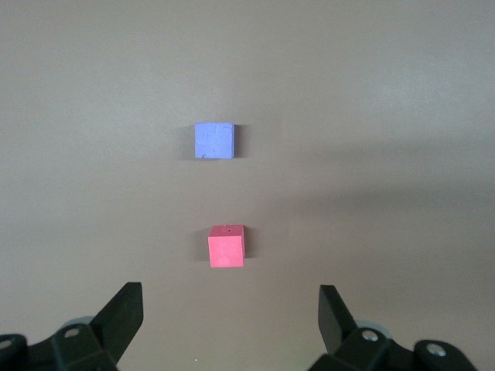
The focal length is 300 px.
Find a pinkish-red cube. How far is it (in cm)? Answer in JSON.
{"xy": [227, 246], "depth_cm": 53.4}
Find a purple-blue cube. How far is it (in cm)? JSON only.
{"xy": [213, 141], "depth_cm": 49.7}
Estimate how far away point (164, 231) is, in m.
0.592
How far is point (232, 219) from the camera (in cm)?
58.4
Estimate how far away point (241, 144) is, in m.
0.556
